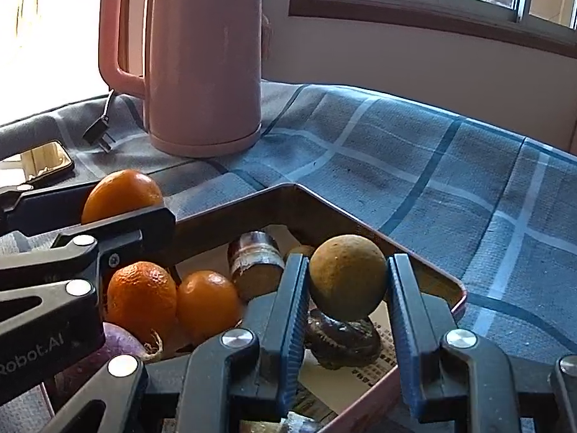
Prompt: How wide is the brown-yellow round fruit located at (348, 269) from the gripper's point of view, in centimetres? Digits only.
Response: 2.3

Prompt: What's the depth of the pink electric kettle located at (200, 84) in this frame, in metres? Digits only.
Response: 0.367

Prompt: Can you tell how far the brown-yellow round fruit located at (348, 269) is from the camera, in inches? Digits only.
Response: 4.2

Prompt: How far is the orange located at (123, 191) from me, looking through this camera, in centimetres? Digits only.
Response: 13.5

